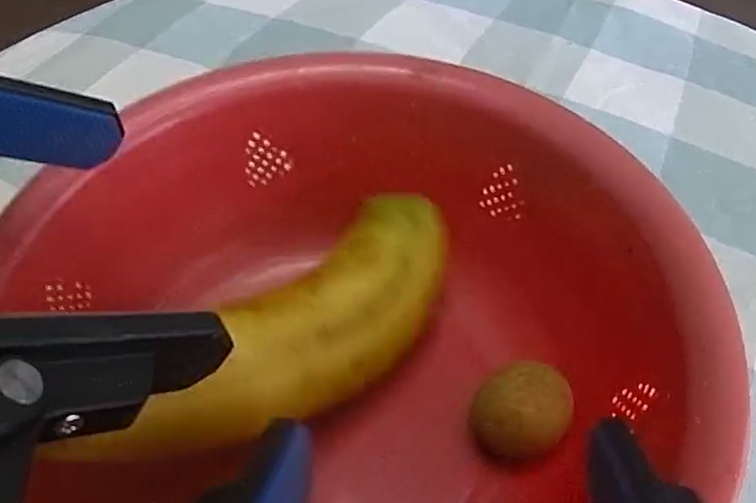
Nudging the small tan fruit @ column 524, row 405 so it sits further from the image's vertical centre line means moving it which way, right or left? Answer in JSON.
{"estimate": "right"}
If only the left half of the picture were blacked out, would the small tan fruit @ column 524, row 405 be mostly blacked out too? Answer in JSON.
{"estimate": "no"}
